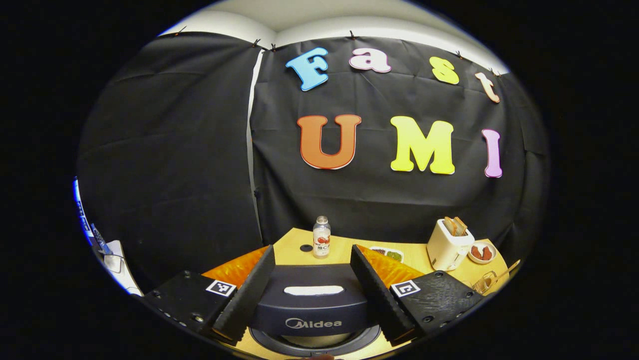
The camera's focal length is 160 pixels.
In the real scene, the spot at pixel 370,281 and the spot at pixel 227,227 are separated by 87.1 cm, point to point.
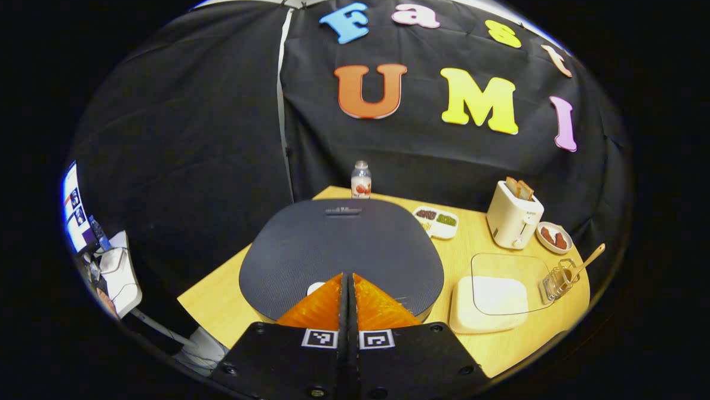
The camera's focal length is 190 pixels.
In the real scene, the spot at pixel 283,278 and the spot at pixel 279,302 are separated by 2.9 cm, point to point.
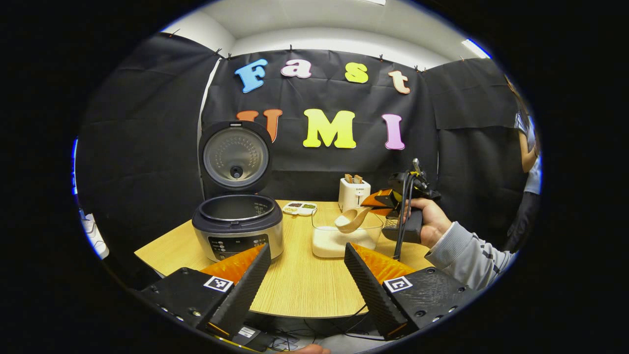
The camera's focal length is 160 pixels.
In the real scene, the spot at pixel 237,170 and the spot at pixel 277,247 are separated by 27.5 cm, point to point.
